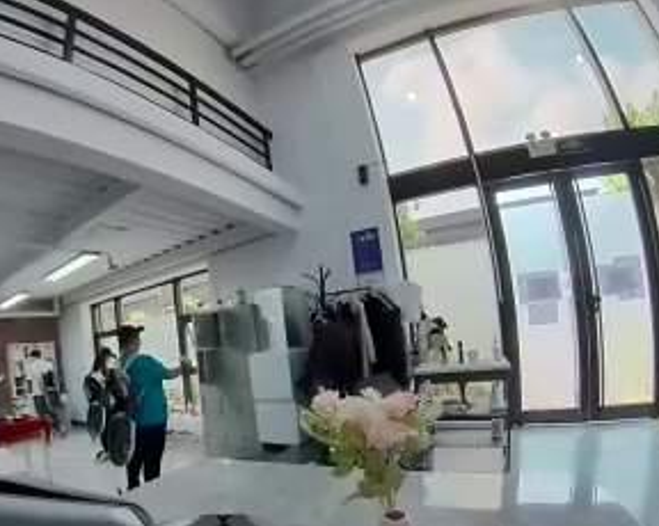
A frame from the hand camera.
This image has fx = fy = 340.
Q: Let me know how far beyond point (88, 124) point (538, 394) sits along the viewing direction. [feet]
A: 4.6
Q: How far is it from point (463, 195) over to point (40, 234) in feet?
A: 14.7
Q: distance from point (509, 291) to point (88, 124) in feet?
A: 12.2
